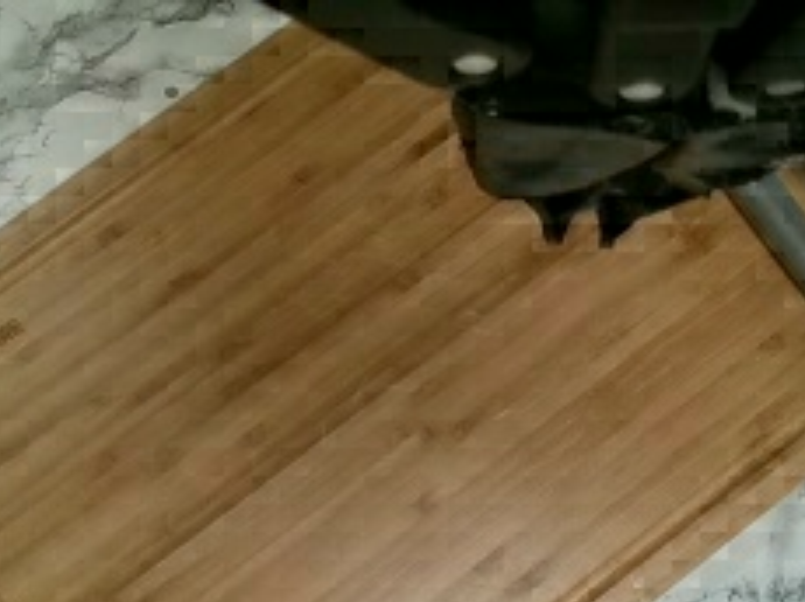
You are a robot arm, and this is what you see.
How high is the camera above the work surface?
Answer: 456 millimetres
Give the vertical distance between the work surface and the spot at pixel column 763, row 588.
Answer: 0 millimetres
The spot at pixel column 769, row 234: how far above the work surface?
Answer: 26 millimetres
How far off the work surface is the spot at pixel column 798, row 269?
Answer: 27 millimetres
